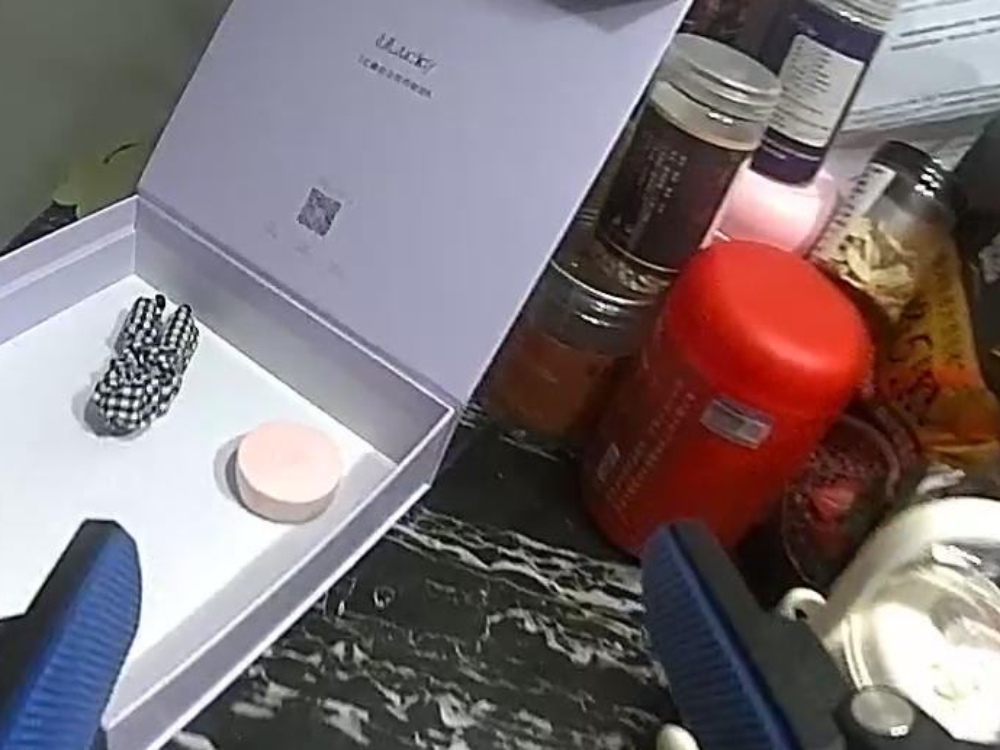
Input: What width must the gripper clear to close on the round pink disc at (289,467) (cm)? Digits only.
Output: 5.1
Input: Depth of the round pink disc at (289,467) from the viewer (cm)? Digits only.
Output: 41.2
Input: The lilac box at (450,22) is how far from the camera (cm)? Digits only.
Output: 42.1
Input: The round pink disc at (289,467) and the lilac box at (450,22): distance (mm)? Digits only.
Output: 227
